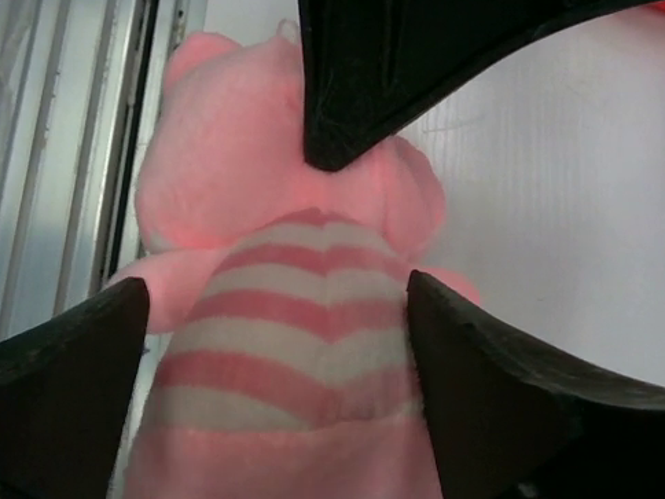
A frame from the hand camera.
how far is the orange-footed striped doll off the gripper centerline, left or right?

Right: 2 mm.

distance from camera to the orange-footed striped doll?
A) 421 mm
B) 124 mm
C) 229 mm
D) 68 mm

B

